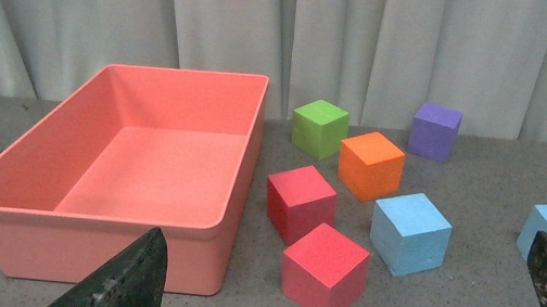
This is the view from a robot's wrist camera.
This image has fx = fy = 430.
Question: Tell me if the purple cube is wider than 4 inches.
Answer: no

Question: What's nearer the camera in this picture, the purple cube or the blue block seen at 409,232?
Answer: the blue block

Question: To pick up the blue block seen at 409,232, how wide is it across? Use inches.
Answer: 3.5 inches

